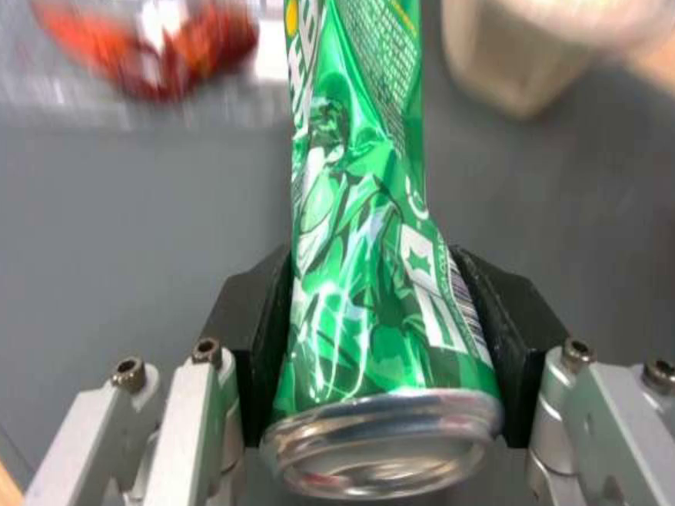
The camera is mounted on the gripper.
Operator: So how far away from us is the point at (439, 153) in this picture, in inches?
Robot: The point at (439, 153) sits about 8.5 inches away.
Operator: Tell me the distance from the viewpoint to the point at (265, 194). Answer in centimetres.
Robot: The point at (265, 194) sits about 18.3 centimetres away.
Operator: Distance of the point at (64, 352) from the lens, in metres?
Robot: Roughly 0.136 metres from the viewpoint.
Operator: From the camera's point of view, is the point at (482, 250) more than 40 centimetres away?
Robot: nope
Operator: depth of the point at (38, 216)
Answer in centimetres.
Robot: The point at (38, 216) sits about 15.7 centimetres away.
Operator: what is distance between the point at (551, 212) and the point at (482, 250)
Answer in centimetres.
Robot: Roughly 5.4 centimetres.
